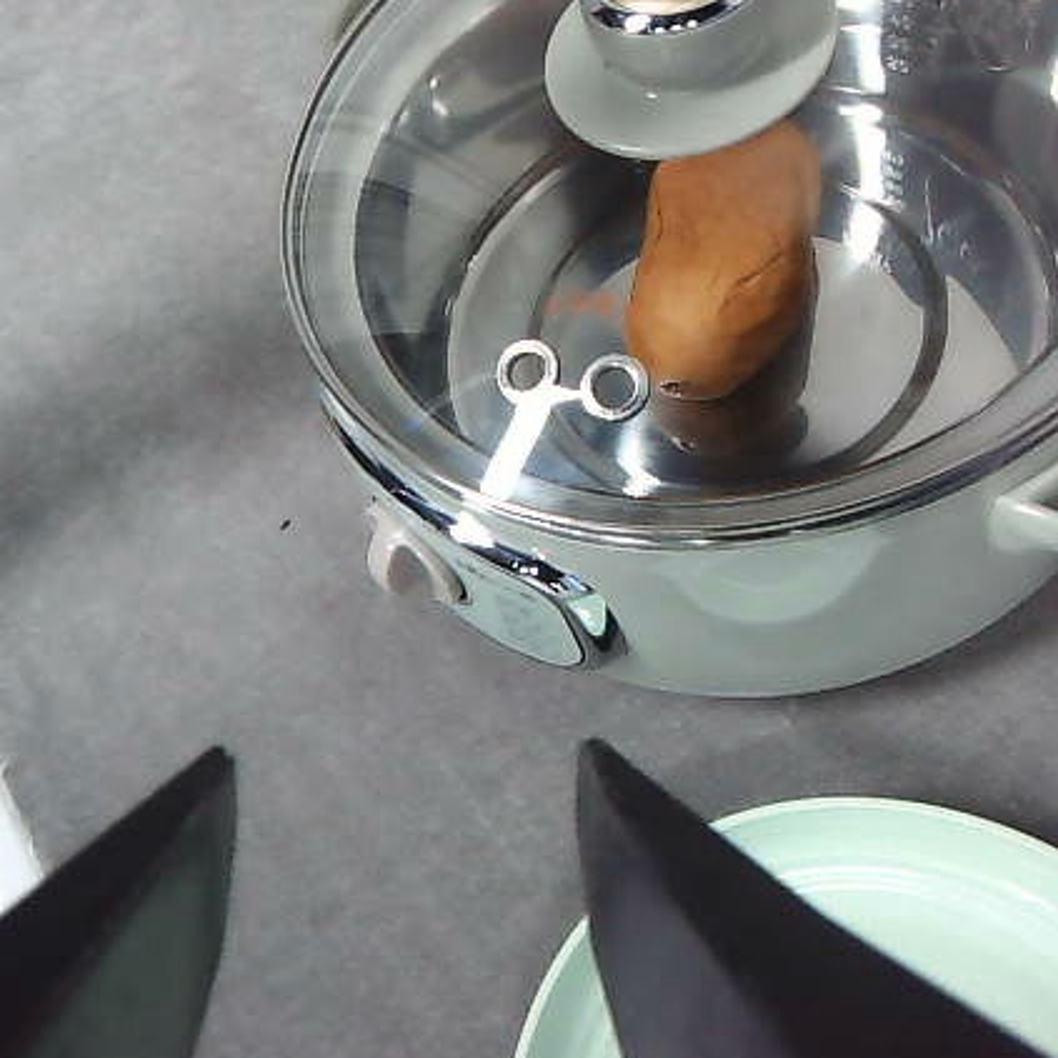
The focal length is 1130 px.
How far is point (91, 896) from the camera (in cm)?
9.0
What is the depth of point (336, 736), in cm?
41.4
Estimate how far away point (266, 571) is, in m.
0.453
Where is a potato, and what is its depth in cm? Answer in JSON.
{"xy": [721, 296], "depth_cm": 32.8}
